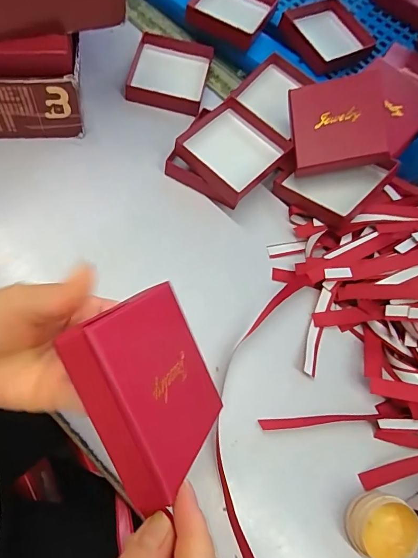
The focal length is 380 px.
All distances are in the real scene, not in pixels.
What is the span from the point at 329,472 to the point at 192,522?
0.23m

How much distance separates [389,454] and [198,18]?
1.746ft

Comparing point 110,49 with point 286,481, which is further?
point 110,49

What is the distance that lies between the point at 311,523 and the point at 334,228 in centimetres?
29.0

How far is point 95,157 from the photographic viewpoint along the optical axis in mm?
443

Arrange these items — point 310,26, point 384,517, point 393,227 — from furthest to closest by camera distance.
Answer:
point 310,26 > point 393,227 > point 384,517

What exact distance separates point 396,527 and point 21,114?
528mm

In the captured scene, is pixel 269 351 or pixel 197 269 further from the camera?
pixel 197 269

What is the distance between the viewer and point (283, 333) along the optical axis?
0.38 meters

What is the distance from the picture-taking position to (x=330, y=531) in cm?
32.0

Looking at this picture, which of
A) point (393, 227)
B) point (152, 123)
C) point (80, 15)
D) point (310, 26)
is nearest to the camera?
point (80, 15)

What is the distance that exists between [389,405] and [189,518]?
283 mm

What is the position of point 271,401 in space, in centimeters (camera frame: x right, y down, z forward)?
(5.8, 11.8, 35.5)

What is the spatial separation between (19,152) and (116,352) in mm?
363

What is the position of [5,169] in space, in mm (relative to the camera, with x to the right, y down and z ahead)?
(-229, -120, 414)

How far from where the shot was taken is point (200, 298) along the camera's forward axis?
1.322ft

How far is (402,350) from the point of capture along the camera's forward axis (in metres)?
0.38

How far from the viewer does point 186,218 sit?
0.43 m

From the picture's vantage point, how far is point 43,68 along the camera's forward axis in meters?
0.37

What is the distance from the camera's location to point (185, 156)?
42.0 cm

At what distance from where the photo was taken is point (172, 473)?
164 millimetres

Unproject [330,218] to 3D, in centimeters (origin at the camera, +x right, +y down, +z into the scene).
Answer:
(12.6, -6.0, 42.4)

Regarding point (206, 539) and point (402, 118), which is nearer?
point (206, 539)
